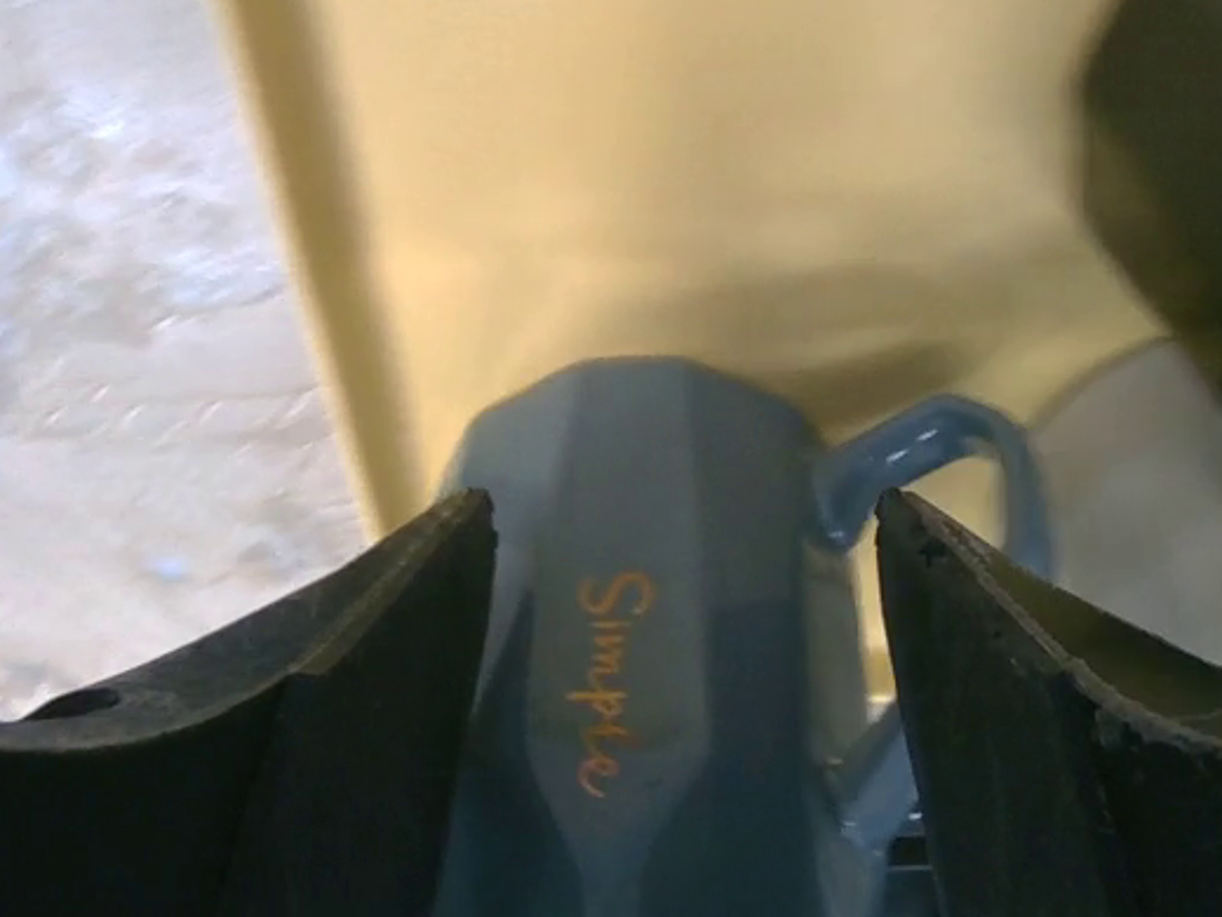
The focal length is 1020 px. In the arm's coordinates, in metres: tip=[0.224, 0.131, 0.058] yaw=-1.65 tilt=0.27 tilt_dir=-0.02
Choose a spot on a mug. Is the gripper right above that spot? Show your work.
Mug: at (673, 810)
Spot straight below the gripper: (675, 568)
Gap right in the image ≈ 0.000 m
Gap up in the image ≈ -0.006 m
Image right, in the arm's axes = (cos(yaw), sin(yaw)) = (cos(-1.65), sin(-1.65)) = (-0.079, -0.997)
Image up, in the arm's axes = (-sin(yaw), cos(yaw)) = (0.997, -0.079)
Move = gap right × image right + gap up × image up = 0.000 × (-0.079, -0.997) + (-0.006) × (0.997, -0.079) = (-0.006, 0.000) m
New position = tip + move = (0.224, 0.131) + (-0.006, 0.000) = (0.218, 0.131) m
Distance to move = √((-0.006)² + 0.000²) = 0.006 m
Lined up (within 0.02 m)? 0.006 < 0.02, so yes
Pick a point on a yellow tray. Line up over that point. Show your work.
Yellow tray: at (666, 50)
Spot straight below the gripper: (675, 568)
Gap right in the image ≈ -0.002 m
Gap up in the image ≈ 0.062 m
Image right, in the arm's axes = (cos(yaw), sin(yaw)) = (cos(-1.65), sin(-1.65)) = (-0.079, -0.997)
Image up, in the arm's axes = (-sin(yaw), cos(yaw)) = (0.997, -0.079)
Move = gap right × image right + gap up × image up = -0.002 × (-0.079, -0.997) + 0.062 × (0.997, -0.079) = (0.062, -0.003) m
New position = tip + move = (0.224, 0.131) + (0.062, -0.003) = (0.286, 0.128) m
Distance to move = √(0.062² + (-0.003)²) = 0.062 m
Lined up before moving (within 0.02 m)? 0.062 ≥ 0.02, so no
